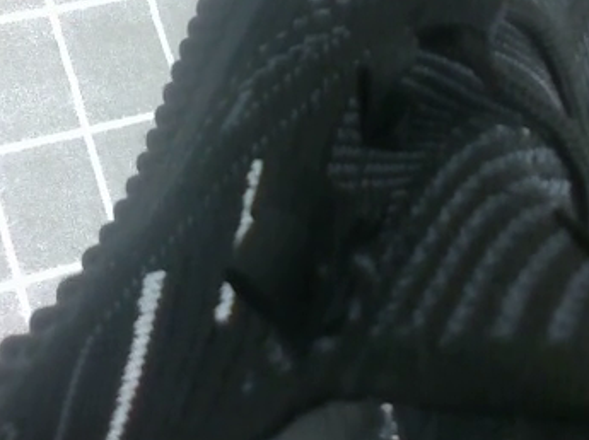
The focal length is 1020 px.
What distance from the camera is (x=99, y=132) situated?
0.383 metres

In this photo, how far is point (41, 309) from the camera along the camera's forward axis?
351 mm

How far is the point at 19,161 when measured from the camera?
0.370m

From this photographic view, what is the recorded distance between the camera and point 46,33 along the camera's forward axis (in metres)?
0.381

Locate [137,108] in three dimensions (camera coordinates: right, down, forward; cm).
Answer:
(-6.0, -4.3, 38.9)

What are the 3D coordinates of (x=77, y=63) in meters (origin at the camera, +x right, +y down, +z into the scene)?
(-0.082, -0.059, 0.384)

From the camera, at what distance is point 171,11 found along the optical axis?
40.1 centimetres

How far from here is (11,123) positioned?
1.218 feet

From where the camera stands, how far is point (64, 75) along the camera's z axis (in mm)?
381

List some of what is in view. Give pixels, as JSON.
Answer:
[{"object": "shoe", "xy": [378, 154]}]

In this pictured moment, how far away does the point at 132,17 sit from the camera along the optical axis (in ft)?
1.295
